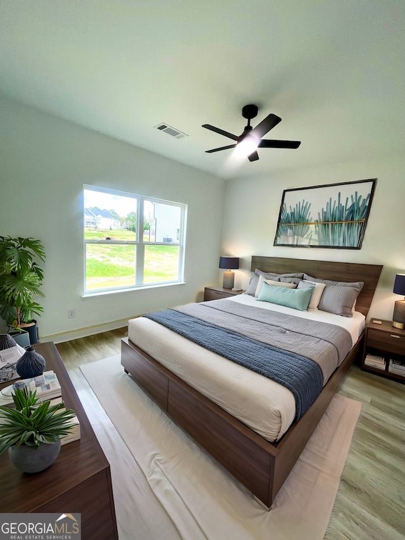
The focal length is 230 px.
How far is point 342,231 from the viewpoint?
3373mm

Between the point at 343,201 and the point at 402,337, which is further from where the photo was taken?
the point at 343,201

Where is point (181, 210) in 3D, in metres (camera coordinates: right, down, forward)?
(-0.39, -1.12, 4.25)

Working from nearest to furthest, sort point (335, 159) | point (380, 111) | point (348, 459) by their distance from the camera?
point (348, 459), point (380, 111), point (335, 159)

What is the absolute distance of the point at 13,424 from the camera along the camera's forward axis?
89 centimetres

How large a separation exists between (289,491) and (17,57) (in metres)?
3.61

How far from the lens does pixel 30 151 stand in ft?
8.26

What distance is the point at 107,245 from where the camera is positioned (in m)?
3.40

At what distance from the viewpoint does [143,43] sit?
159 centimetres

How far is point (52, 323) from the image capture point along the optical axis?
2.90 meters

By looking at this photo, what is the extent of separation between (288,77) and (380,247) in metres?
2.50

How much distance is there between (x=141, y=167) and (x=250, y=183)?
209 centimetres

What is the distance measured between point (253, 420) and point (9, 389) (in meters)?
1.38

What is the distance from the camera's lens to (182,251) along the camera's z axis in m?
4.36

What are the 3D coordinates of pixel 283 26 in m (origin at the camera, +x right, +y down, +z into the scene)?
(0.50, -1.50, 1.39)

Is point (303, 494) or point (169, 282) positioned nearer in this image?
point (303, 494)

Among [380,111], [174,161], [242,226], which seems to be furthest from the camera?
[242,226]

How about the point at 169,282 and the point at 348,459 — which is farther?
the point at 169,282

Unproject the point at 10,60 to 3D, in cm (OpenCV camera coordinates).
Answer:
(-154, -167, 180)

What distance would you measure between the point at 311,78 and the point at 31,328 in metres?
3.51

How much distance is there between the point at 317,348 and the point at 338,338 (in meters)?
0.44

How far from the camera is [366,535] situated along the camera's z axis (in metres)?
1.16

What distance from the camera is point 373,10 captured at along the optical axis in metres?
1.26
